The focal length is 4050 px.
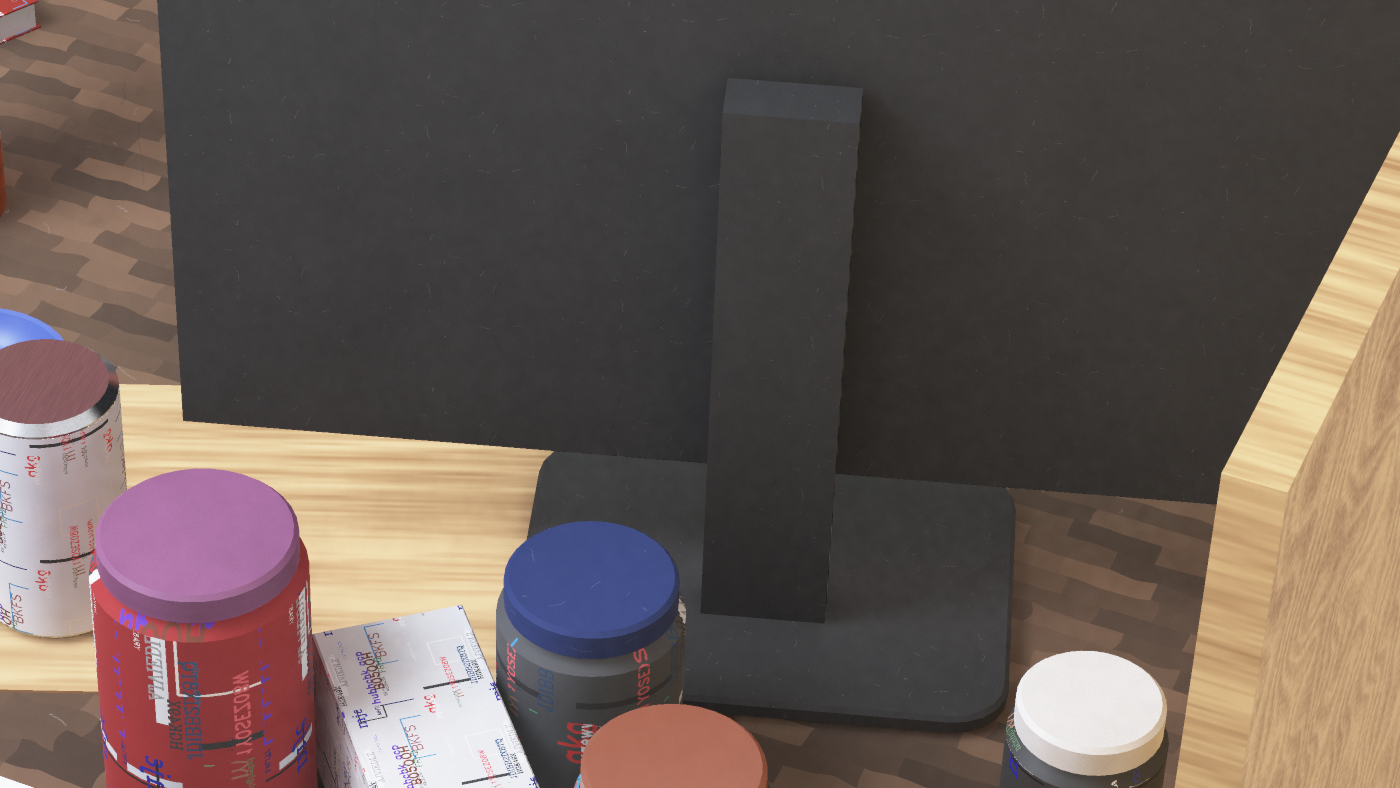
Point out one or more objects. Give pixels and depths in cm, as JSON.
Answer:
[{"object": "can", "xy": [54, 480], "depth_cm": 172.1}]

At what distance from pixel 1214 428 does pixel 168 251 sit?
55.9cm

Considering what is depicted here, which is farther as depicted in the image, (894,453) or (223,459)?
(223,459)

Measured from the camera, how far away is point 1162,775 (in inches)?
62.20

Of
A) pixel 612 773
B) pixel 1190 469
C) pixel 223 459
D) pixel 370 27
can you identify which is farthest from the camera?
pixel 223 459

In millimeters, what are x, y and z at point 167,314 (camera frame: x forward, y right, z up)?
(1966, -258, 39)

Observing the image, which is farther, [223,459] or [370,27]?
[223,459]

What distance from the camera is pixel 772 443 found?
68.10 inches

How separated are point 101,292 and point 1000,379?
0.49 m

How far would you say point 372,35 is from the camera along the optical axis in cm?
164.8

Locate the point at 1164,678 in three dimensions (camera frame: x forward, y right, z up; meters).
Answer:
(1.788, 0.205, -0.125)

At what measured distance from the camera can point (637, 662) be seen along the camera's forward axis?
164.0 centimetres

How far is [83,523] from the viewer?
1.74 metres

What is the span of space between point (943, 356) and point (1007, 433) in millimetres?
50

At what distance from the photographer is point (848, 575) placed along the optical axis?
1817mm

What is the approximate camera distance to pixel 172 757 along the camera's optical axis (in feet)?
5.35

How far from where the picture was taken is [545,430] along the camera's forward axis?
5.809 ft

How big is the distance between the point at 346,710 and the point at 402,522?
0.22m
